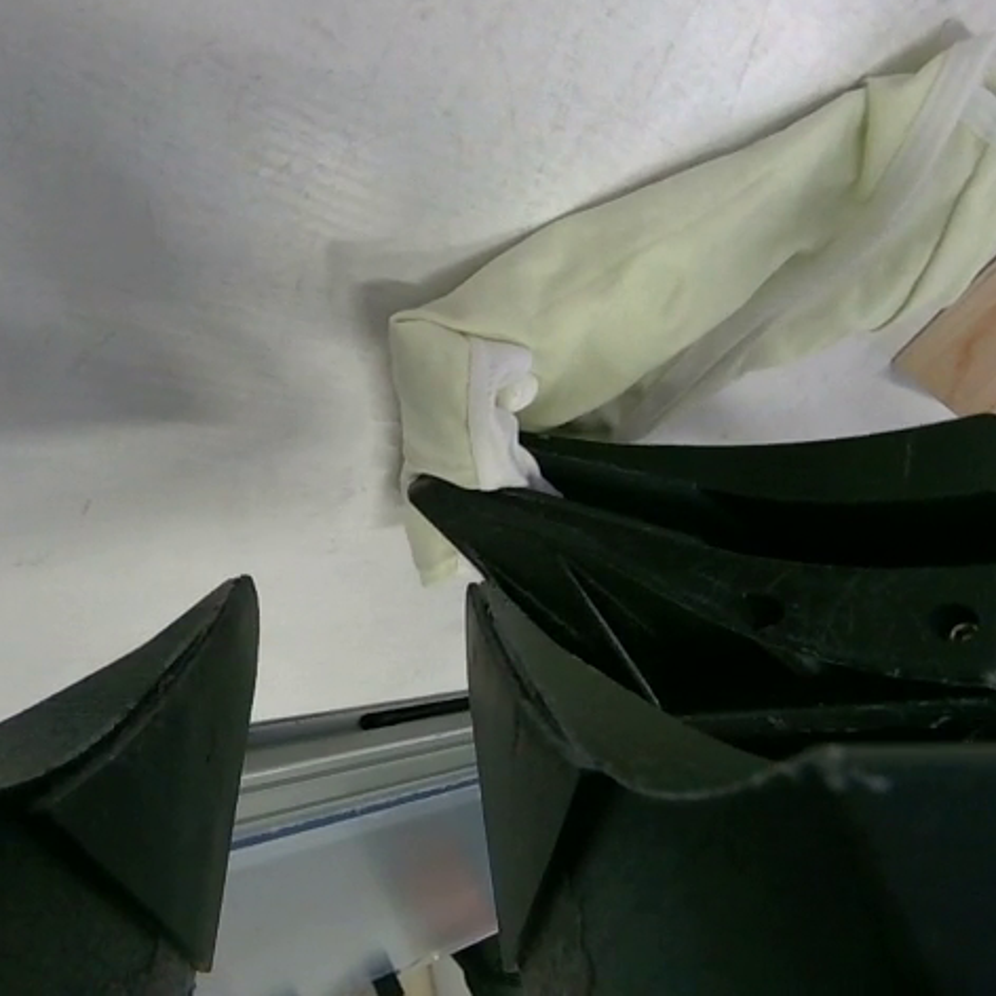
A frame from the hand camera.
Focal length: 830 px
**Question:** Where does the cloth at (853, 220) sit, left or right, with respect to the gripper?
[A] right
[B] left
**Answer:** [A] right

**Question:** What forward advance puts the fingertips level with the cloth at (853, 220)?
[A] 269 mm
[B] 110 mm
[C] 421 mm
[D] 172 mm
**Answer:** [B] 110 mm

